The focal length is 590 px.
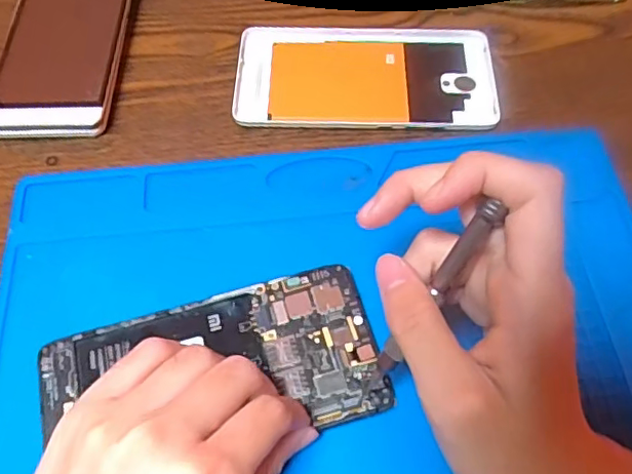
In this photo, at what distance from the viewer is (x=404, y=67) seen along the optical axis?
357mm

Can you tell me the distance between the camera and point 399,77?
35.4cm

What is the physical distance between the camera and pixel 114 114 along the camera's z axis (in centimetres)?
34.4

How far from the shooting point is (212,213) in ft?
1.023

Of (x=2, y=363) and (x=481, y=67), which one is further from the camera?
(x=481, y=67)

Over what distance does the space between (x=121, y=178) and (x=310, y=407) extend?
0.164 metres

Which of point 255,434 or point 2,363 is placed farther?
point 2,363

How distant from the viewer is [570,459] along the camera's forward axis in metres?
0.201

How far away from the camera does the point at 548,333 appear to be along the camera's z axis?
0.180 meters

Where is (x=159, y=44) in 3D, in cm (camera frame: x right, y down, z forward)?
(-10.0, -12.2, 37.5)

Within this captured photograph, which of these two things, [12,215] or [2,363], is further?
[12,215]

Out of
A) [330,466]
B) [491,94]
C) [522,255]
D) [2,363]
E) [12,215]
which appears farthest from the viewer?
[491,94]

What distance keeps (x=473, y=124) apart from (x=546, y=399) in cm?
19.1

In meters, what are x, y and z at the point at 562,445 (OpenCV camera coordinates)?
(0.083, 0.071, 0.199)

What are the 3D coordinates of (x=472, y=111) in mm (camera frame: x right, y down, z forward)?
(91, -73, 343)

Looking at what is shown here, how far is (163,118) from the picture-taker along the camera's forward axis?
1.130 feet

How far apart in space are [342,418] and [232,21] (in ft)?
0.867

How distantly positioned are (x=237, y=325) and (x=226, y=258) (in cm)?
4.4

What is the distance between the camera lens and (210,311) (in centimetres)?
27.8

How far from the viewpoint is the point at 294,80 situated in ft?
1.160

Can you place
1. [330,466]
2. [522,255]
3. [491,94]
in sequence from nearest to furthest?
[522,255]
[330,466]
[491,94]

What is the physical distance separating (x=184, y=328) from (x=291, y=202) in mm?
88

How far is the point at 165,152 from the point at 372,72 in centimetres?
13.3
